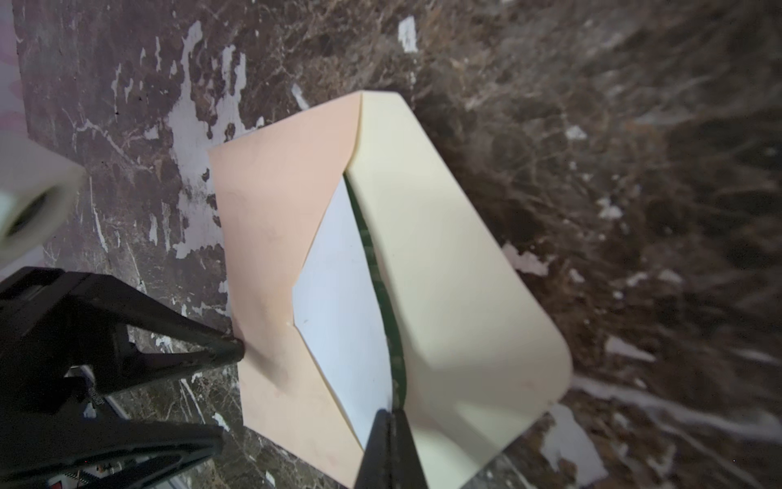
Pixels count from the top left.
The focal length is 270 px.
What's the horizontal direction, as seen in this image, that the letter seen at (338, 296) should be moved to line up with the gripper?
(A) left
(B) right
(B)
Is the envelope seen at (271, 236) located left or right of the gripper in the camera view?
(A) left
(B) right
(A)
